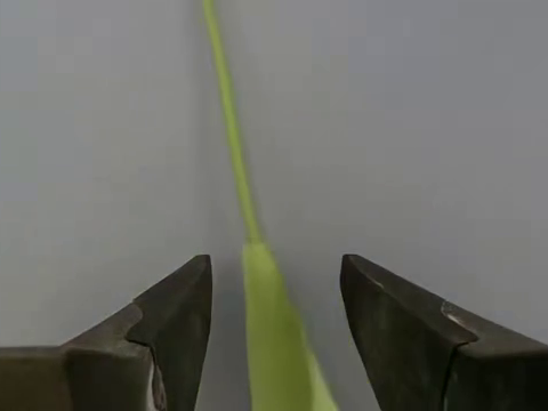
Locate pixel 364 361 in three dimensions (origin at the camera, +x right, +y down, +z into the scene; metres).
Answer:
(0.022, 0.038, 0.092)

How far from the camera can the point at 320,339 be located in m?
0.121

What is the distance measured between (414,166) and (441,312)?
0.076 metres

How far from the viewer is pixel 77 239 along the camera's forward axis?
123 millimetres

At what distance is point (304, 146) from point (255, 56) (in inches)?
1.62

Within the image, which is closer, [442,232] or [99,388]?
[99,388]

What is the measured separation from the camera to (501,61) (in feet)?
0.491

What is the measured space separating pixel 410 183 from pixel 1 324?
5.83 inches

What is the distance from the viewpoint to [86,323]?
117mm

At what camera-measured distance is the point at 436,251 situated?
5.14 inches

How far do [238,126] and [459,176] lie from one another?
0.268ft

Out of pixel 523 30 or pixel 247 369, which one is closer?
pixel 247 369

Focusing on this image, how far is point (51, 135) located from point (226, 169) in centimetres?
6.7

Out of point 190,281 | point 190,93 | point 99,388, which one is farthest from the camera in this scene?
point 190,93

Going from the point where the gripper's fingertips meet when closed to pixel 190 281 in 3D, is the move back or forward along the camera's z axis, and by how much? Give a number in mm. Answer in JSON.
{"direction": "back", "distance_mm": 26}

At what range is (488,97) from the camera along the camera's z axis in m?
0.146

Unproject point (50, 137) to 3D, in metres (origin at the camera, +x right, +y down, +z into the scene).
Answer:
(-0.083, -0.025, 0.130)

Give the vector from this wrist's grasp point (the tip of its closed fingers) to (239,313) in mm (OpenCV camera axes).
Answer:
(-12, 15, 11)

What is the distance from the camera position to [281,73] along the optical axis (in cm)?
14.2

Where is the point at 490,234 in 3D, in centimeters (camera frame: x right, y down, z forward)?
(7.4, 1.0, 13.3)

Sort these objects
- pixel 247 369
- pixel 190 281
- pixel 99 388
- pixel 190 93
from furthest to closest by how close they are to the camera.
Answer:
pixel 190 93
pixel 247 369
pixel 190 281
pixel 99 388

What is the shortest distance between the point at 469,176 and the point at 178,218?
10.5 cm

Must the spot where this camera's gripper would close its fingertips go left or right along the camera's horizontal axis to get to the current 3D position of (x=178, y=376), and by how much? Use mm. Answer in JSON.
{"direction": "left", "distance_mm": 19}

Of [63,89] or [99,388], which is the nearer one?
[99,388]

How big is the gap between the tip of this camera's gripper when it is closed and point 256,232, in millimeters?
21

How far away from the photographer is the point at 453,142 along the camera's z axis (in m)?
0.141

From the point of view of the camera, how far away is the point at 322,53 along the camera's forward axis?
0.146 metres
